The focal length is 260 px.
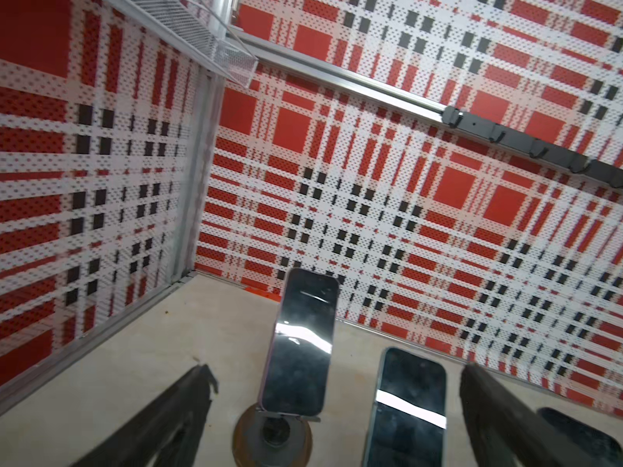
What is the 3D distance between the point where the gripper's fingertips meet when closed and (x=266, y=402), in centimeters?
22.4

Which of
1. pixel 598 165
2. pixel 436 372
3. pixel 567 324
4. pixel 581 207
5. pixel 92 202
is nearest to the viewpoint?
pixel 436 372

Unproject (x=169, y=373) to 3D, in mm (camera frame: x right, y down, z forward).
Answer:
(-187, 174, 370)

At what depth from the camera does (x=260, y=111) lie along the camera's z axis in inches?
21.49

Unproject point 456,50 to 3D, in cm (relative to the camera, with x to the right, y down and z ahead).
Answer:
(27.3, -32.1, 46.5)

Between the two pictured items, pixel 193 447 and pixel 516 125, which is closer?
pixel 193 447

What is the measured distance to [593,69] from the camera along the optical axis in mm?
437

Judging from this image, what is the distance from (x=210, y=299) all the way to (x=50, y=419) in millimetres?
260

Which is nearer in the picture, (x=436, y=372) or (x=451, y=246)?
(x=436, y=372)

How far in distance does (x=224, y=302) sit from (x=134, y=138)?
30.3 centimetres

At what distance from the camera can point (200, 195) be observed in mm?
594

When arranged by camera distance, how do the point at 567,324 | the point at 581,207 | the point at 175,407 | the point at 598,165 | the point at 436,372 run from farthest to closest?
the point at 567,324, the point at 581,207, the point at 598,165, the point at 436,372, the point at 175,407

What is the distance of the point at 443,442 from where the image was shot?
23.5cm

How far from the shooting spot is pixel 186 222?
1.939 ft

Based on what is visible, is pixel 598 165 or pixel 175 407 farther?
pixel 598 165

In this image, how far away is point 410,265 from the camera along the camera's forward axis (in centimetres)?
59.8

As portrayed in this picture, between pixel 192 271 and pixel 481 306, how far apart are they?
0.696m

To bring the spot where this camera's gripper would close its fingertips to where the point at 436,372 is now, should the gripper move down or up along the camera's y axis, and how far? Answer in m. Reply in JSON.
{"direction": "down", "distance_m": 0.084}

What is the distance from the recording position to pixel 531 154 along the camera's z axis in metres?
0.453

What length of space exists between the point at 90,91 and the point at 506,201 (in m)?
0.712

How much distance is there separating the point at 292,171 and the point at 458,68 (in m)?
0.375

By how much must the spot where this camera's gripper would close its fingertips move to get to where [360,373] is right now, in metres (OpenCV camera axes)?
(0.080, 0.179, 0.362)

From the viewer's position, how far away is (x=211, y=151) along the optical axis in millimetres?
573

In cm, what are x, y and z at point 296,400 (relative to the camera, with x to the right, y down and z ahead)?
(-1.5, 16.8, 28.7)

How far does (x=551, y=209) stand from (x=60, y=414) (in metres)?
0.830

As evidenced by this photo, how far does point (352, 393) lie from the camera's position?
1.352ft

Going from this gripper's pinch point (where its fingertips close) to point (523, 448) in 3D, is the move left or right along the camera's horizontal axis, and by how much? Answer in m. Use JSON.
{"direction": "right", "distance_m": 0.044}
